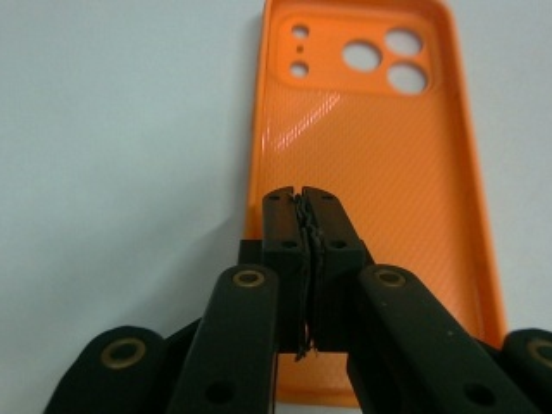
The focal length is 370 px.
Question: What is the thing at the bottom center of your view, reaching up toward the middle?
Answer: My black gripper fingers

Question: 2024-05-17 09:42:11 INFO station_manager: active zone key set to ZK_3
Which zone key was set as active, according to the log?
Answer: ZK_3

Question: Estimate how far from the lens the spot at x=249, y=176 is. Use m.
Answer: 0.126 meters

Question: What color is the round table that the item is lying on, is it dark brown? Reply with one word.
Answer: White

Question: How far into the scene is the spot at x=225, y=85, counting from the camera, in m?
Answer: 0.145 meters

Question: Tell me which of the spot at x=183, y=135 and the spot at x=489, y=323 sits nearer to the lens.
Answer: the spot at x=489, y=323

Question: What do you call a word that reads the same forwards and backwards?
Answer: A palindrome

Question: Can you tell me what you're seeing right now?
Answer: I see an orange phone case lying on a pale surface, with my black gripper's closed fingers in front of it.

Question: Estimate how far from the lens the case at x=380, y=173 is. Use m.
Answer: 0.133 meters

